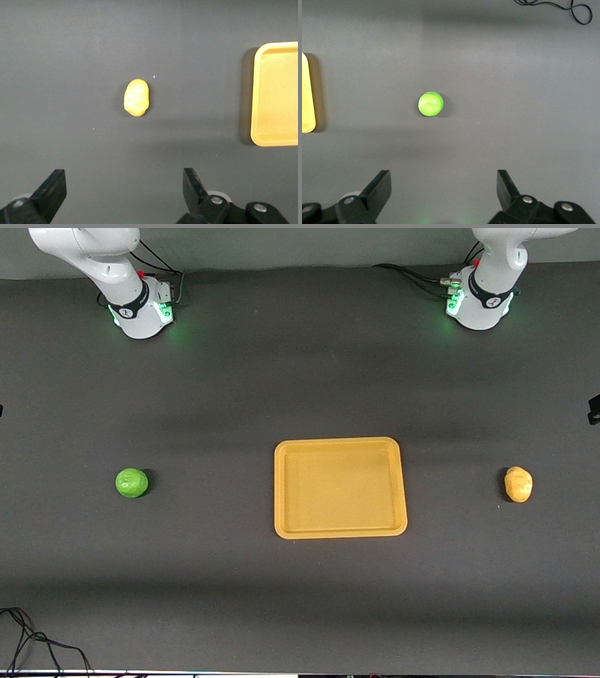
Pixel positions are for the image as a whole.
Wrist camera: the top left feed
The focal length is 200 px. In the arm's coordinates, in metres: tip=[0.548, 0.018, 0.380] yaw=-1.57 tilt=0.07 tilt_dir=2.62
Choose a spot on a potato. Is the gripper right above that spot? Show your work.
Potato: pixel (137, 98)
Spot straight below the gripper: (138, 110)
Error right in the image ≈ -0.001 m
Error up in the image ≈ 0.033 m
Image right, in the arm's axes = (cos(yaw), sin(yaw)) = (cos(-1.57), sin(-1.57)) = (0.001, -1.000)
Image up, in the arm's axes = (-sin(yaw), cos(yaw)) = (1.000, 0.001)
Move = error right × image right + error up × image up = -0.001 × (0.001, -1.000) + 0.033 × (1.000, 0.001) = (0.033, 0.001) m
Goal = tip + move = (0.548, 0.018) + (0.033, 0.001) = (0.581, 0.019) m
Length of the move = √(0.033² + 0.001²) = 0.033 m
Lined up (within 0.02 m)? 0.033 ≥ 0.02, so no
